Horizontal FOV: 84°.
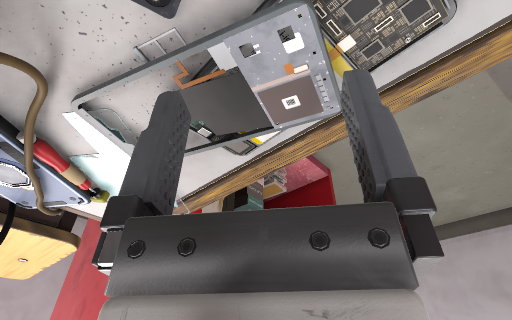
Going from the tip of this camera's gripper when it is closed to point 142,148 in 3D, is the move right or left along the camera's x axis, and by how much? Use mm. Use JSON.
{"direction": "left", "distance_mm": 44}

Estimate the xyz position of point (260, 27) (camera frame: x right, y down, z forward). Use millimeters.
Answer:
(2, -63, 136)

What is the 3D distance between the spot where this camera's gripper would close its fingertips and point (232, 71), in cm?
4.4

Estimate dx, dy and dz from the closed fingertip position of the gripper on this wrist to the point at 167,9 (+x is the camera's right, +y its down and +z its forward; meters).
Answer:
(-0.046, -0.045, 0.013)

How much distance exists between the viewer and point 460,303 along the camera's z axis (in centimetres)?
175.4

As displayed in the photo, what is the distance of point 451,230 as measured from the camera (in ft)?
6.389

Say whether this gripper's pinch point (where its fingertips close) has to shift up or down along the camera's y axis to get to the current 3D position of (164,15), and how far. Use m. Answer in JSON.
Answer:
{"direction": "up", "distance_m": 0.043}

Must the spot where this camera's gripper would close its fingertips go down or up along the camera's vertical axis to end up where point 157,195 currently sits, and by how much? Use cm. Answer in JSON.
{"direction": "down", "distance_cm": 4.0}

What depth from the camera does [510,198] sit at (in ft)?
5.582

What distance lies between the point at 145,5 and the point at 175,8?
0.014m

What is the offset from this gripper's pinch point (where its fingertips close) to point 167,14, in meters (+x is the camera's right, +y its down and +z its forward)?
(-0.046, -0.044, 0.015)

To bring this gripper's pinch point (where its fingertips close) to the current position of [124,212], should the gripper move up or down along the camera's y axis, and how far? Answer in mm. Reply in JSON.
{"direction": "down", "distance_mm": 44}

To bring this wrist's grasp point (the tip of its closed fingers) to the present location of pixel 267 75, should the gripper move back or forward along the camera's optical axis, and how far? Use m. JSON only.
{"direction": "forward", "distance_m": 0.030}

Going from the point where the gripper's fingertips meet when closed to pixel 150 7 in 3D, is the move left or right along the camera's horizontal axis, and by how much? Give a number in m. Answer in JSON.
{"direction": "left", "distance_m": 0.054}

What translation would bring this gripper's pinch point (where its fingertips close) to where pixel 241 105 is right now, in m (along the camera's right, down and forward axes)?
(-0.011, -0.005, 0.049)

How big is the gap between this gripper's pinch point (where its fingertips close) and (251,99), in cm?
4.5

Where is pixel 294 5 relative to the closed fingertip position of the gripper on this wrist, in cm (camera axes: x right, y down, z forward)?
(1.5, -4.0, 0.1)

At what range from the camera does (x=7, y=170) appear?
235 millimetres
